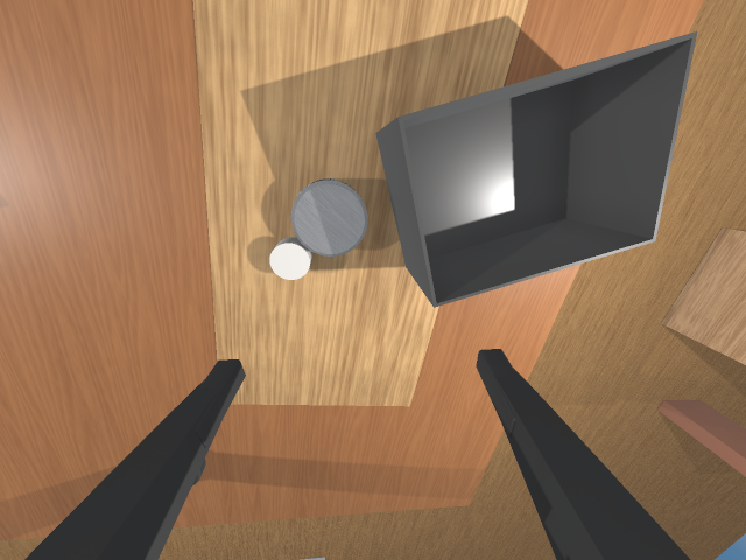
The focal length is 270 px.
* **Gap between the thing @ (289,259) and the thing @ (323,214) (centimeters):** 0.4
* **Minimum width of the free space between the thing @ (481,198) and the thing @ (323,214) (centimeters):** 3.4
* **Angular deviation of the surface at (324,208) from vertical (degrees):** 90
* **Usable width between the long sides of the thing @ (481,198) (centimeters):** 16.0
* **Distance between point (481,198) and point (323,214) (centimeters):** 20.2
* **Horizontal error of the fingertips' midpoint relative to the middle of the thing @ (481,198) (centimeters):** 18.5
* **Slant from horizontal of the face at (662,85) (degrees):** 90
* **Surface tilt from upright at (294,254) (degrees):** 90
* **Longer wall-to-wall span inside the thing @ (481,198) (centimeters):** 22.6
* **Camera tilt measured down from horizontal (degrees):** 65
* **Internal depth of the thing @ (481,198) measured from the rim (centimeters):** 11.1
